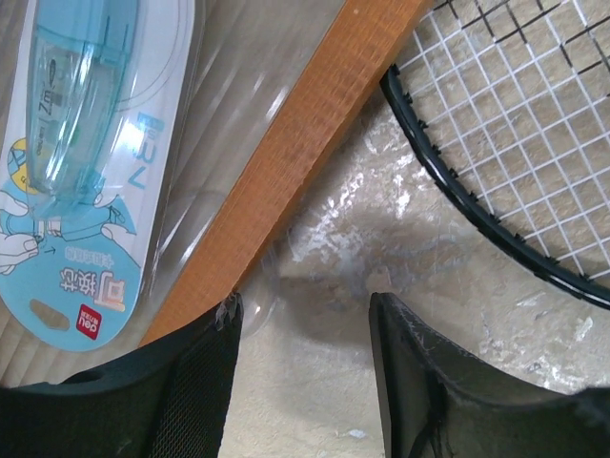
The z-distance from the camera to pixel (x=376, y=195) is 14 cm.
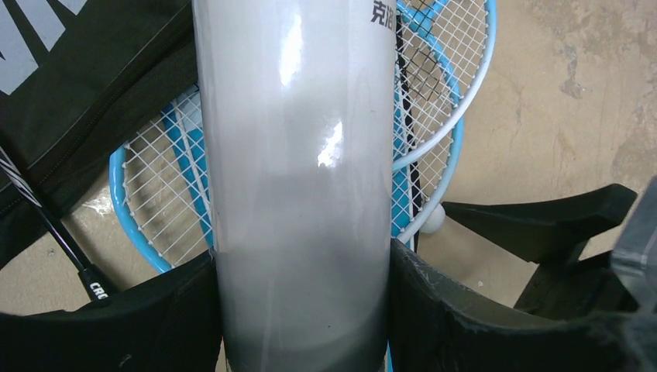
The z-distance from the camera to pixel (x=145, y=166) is 20 cm.
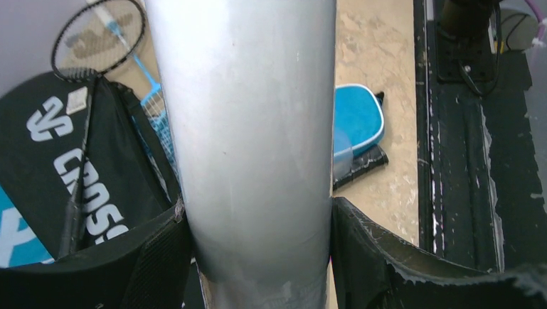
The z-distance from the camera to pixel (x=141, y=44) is 60 cm.
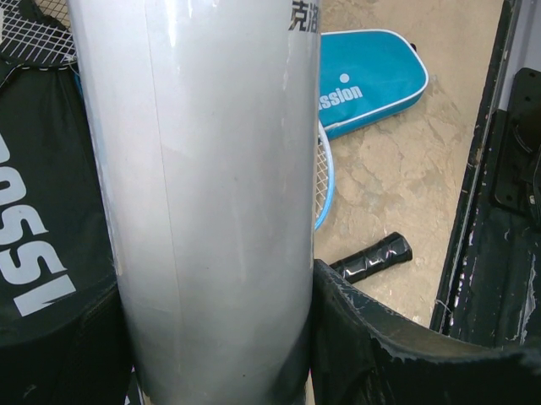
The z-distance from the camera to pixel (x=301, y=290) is 10 cm.
